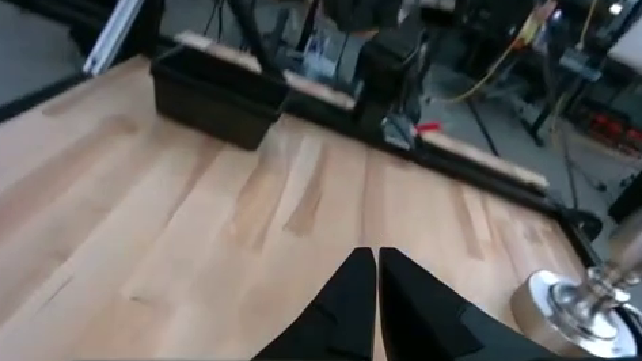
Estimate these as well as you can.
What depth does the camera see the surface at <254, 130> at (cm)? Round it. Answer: 54 cm
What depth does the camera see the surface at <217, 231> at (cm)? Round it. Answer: 41 cm
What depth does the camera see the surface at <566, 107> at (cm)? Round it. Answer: 413 cm
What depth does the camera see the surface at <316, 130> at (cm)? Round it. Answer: 68 cm
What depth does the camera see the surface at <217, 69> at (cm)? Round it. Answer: 62 cm
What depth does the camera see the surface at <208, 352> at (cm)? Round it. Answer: 30 cm
